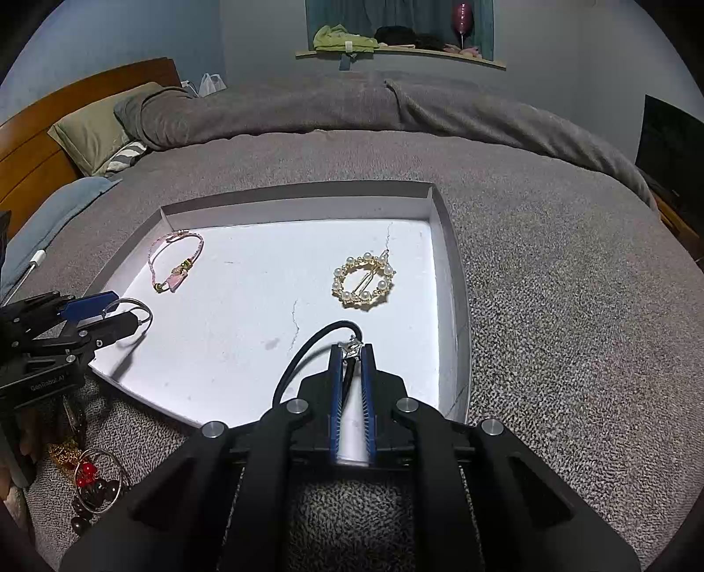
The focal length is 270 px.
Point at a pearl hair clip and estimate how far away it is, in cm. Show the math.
Location: (377, 265)
Edge pixels: (332, 288), (394, 271)
Span in the image = √((394 - 332)² + (288 - 271)²) = 64 px
True span ≈ 4.5 cm
Depth = focal length · true span / span in the image = 270 · 4.5 / 64 = 19.0 cm
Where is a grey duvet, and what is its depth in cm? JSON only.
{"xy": [580, 304], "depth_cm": 14.9}
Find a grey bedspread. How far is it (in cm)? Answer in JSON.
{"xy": [350, 100], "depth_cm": 53.4}
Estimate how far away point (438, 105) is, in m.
0.479
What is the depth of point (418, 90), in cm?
49.4
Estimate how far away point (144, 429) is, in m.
0.107
